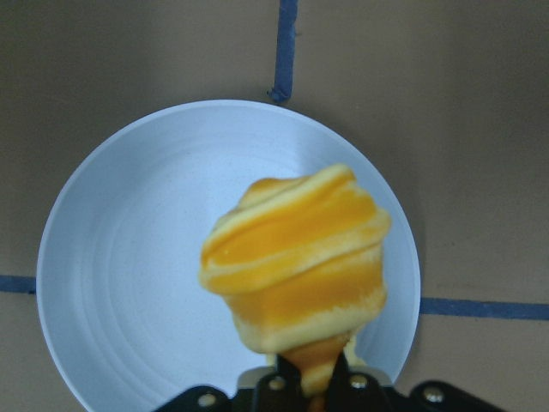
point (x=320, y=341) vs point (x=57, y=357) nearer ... Point (x=320, y=341)
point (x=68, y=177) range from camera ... 23.0 cm
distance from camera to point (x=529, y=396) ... 24.2 cm
